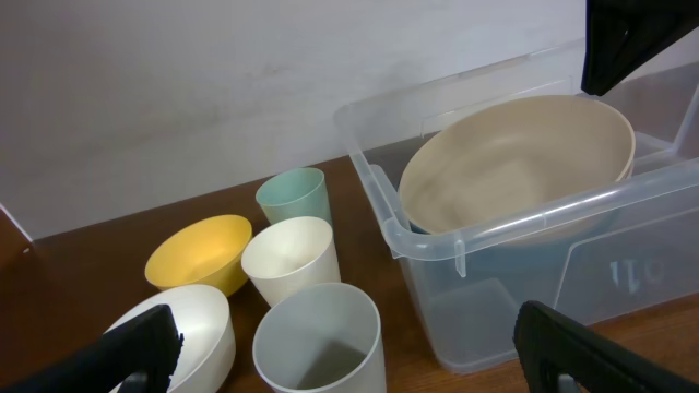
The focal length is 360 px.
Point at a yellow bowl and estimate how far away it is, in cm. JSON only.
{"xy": [194, 258], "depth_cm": 43.0}
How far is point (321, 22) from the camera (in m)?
0.524
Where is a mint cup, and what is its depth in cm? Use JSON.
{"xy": [282, 194], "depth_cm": 39.8}
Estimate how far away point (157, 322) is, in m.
0.086
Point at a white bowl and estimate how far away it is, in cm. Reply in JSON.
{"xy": [198, 301], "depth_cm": 32.7}
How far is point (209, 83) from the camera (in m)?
0.547
